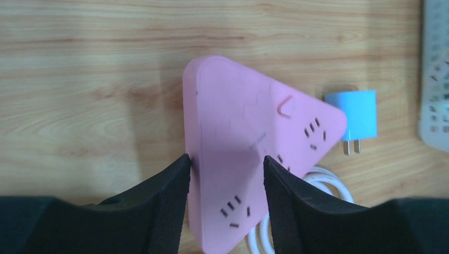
- Should a hand pushing the charger at <356, 101> toward the gripper rest on its right side, camera's view?
- yes
- If you reflected this image in a mirror held along its side edge, would the reflection show the charger at <356, 101> to the left or right of the white power strip at <434, 121>?
- right
- Turning the picture 90 degrees clockwise into portrait, which half would hold the white power strip at <434, 121>, the top or bottom?
- bottom
